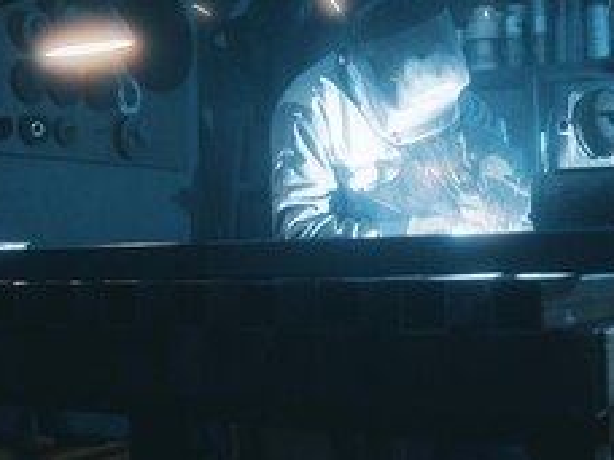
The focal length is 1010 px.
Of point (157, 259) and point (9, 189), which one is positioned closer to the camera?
point (157, 259)

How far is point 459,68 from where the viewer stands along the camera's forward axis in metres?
2.85

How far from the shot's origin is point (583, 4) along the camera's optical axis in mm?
4028

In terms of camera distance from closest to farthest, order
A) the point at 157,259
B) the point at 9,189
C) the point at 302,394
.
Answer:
the point at 302,394, the point at 157,259, the point at 9,189

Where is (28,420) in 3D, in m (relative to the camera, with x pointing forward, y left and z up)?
(3.13, 0.86, -0.59)

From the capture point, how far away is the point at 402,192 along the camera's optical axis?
390 centimetres

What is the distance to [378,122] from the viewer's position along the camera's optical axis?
10.1 feet

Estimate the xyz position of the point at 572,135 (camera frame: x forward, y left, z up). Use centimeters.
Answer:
(413, -109, 39)

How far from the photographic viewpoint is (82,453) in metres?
2.23

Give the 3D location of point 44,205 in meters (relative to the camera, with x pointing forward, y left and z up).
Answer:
(3.96, 1.03, 0.10)

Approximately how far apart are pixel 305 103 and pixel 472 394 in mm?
3117

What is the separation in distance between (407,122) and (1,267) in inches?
67.1

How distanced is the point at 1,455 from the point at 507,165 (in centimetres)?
247

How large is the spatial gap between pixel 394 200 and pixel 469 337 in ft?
9.47

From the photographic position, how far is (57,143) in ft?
13.1

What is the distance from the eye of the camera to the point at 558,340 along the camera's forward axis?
97cm

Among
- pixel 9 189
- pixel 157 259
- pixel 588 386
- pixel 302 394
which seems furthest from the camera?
pixel 9 189

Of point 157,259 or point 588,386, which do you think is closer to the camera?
point 588,386

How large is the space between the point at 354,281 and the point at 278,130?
10.1 ft

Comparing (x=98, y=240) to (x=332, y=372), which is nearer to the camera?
(x=332, y=372)

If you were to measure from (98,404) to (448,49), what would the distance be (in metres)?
1.79

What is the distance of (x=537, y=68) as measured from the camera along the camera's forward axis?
13.1 ft

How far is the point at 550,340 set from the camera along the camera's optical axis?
970mm
